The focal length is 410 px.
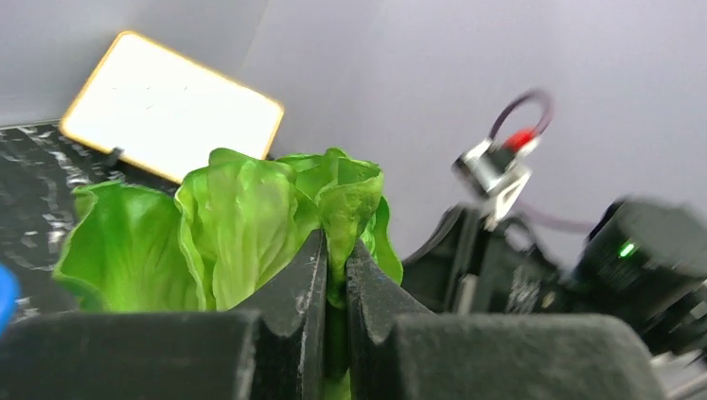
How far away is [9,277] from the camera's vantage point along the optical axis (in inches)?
12.65

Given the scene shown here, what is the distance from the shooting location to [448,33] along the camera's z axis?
2.239ft

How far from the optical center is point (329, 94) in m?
0.83

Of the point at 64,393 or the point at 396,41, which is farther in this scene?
the point at 396,41

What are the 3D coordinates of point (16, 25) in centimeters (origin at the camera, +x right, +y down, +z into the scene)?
(-44.8, -23.3, 52.2)

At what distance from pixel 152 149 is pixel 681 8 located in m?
0.77

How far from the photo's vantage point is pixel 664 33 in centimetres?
54.9

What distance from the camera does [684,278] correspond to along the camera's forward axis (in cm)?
22.3

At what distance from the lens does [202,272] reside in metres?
0.15

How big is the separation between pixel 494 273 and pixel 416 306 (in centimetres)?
20.9

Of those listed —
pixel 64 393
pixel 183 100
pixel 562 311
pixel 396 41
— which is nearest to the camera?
pixel 64 393

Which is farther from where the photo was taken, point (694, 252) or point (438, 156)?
point (438, 156)

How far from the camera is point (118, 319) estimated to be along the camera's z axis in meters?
0.03

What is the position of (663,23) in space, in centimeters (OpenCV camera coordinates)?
(41.4, -23.6, 54.6)

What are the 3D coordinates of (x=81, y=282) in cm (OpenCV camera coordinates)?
(-10.7, 3.3, 15.8)

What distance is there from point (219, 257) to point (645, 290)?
0.769ft

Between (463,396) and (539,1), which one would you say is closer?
(463,396)

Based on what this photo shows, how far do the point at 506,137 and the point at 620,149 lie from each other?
16.2 centimetres

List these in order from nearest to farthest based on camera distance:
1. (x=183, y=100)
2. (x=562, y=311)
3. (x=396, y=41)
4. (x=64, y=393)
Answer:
1. (x=64, y=393)
2. (x=562, y=311)
3. (x=183, y=100)
4. (x=396, y=41)

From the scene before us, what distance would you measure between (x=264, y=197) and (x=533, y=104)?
1.966 feet

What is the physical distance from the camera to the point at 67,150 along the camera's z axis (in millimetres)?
604

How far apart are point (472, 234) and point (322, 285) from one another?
20.8cm

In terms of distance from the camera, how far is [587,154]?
24.98 inches
